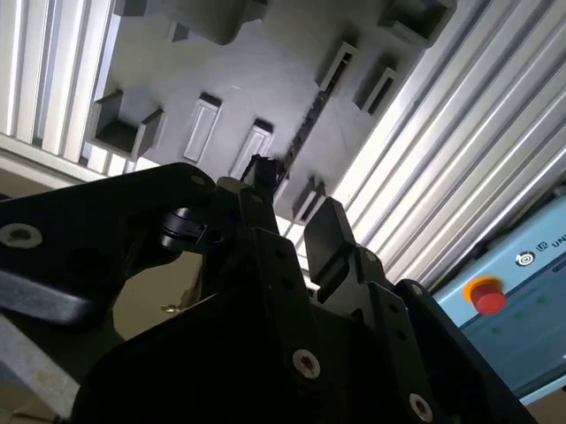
How far into the scene is point <462, 347>, counting from the camera? Roughly 0.090 meters.
Say the depth of point <534, 85>. About 0.276 meters from the camera.
Camera distance of point <255, 52>? I'd estimate 0.261 meters.
What's the camera depth reading for point <339, 74>? I'd say 0.247 meters.
Say how far point <306, 353> is from point <534, 85>. approx 0.315 meters
Based on this photo, what's the distance between point <390, 74> and point <462, 347>? They're about 0.207 meters apart.
Checking: how far is point <311, 270> from my camera right now? I'd say 0.133 meters.
